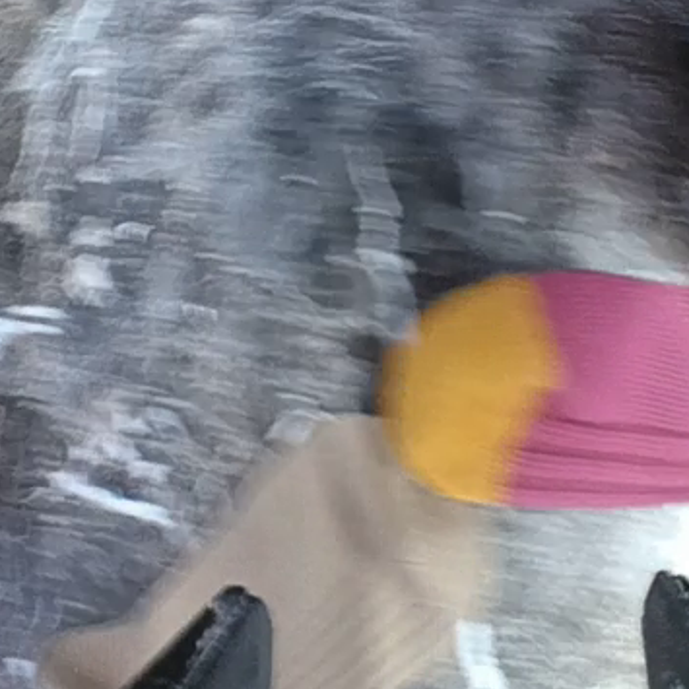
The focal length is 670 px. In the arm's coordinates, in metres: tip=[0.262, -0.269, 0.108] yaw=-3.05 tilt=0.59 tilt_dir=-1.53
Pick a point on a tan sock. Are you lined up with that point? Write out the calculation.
Tan sock: at (363, 563)
Spot straight below the gripper: (449, 506)
Error right in the image ≈ -0.025 m
Error up in the image ≈ -0.017 m
Image right, in the arm's axes = (cos(yaw), sin(yaw)) = (cos(-3.05), sin(-3.05)) = (-0.996, -0.091)
Image up, in the arm's axes = (-sin(yaw), cos(yaw)) = (0.091, -0.996)
Move = error right × image right + error up × image up = -0.025 × (-0.996, -0.091) + (-0.017) × (0.091, -0.996) = (0.023, 0.019) m
New position = tip + move = (0.262, -0.269) + (0.023, 0.019) = (0.285, -0.250) m
Distance to move = √(0.023² + 0.019²) = 0.030 m
Lined up (within 0.02 m)? 0.030 ≥ 0.02, so no
